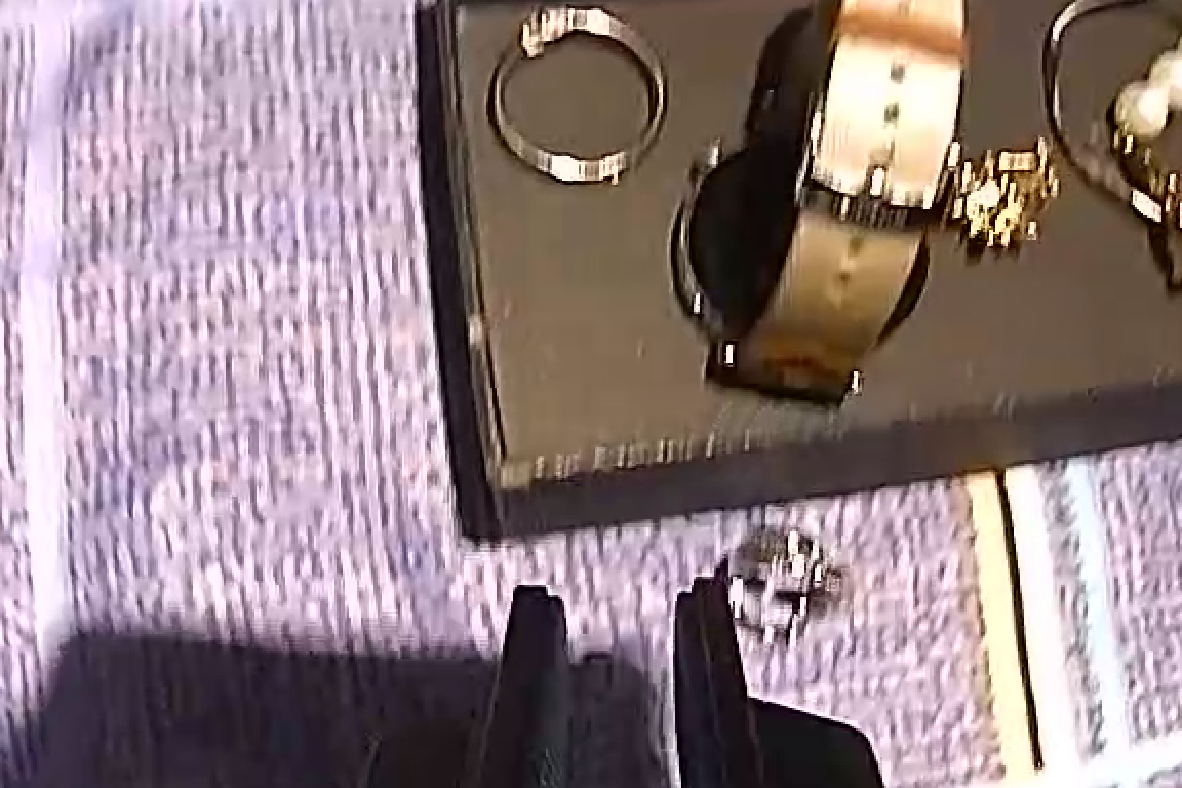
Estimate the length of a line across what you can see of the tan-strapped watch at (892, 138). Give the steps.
Physical size ~ 1.9 cm
Endpoints: (806, 116), (955, 154)
Apparent size = sqrt((955 - 806)**2 + (154 - 116)**2) = 154 px
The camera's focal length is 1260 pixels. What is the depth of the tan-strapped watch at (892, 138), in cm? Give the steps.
Distance from the camera = focal length * physical size / apparent size = 1260 * 1.9 / 154 = 15.5 cm
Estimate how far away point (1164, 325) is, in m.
0.21
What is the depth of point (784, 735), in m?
0.10
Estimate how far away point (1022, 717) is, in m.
0.18
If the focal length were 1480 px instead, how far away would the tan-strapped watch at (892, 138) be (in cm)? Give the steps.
Distance from the camera = focal length * physical size / apparent size = 1480 * 1.9 / 154 = 18.3 cm
